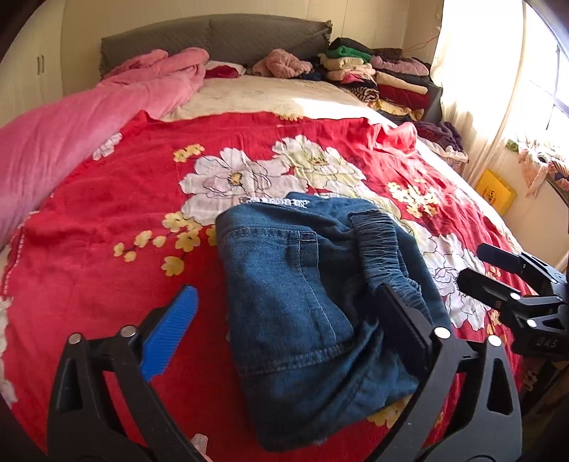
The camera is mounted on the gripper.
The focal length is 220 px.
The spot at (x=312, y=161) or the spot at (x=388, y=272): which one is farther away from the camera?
The spot at (x=312, y=161).

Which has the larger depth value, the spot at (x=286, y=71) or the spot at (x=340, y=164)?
The spot at (x=286, y=71).

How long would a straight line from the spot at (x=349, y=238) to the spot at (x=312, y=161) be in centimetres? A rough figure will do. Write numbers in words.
Twenty-two centimetres.

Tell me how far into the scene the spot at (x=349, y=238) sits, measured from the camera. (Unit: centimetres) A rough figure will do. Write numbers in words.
Sixteen centimetres.

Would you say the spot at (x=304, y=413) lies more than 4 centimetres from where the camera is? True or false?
True.

